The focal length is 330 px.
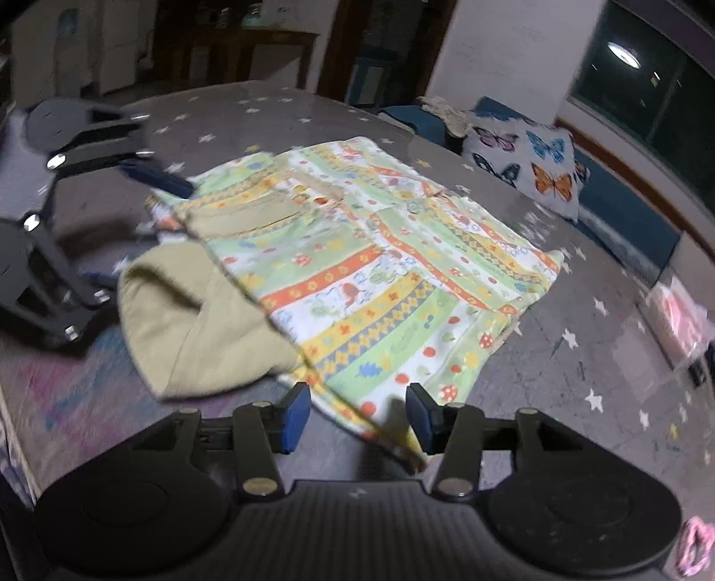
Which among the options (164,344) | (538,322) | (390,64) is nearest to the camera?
(164,344)

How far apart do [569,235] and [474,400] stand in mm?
419

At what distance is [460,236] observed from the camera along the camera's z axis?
34.1cm

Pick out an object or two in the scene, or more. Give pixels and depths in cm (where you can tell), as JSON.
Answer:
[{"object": "grey star-print tablecloth", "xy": [594, 357], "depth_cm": 26.8}, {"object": "butterfly cushion", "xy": [527, 161], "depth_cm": 127.3}, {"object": "pink tissue pack", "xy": [683, 322]}]

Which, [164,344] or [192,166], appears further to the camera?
[192,166]

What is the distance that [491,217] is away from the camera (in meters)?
0.392

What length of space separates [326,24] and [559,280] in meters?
2.564

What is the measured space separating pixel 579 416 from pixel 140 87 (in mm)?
4736

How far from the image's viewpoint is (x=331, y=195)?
0.327 metres

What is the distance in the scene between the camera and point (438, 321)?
23.2 cm

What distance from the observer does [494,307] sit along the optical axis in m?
0.278

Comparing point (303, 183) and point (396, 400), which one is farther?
point (303, 183)

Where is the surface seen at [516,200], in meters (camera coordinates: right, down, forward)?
(0.262, -0.178, 0.483)

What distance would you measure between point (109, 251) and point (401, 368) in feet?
0.793

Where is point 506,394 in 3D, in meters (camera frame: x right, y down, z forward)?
(0.106, 0.061, 0.214)

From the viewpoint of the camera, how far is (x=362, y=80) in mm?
2730

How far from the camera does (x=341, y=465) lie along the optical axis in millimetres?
159

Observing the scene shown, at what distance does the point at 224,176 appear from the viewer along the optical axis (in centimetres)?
28.5
